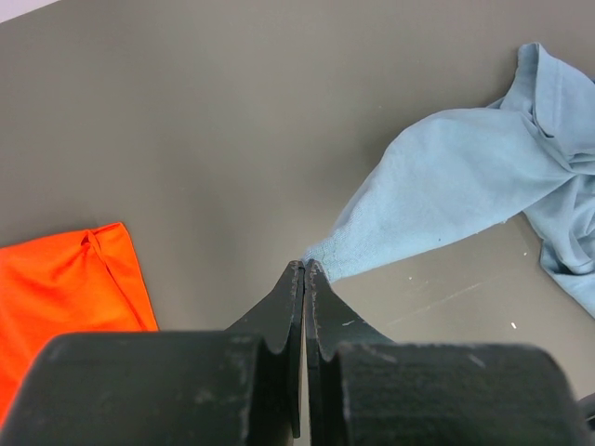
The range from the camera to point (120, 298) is 405 millimeters.
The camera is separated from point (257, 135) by 439 millimeters.
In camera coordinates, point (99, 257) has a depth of 408 millimeters.
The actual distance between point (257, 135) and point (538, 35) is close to 378 millimeters.
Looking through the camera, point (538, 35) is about 455 millimeters away.
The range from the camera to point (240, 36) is 441 millimeters.
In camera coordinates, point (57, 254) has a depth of 395 millimeters.
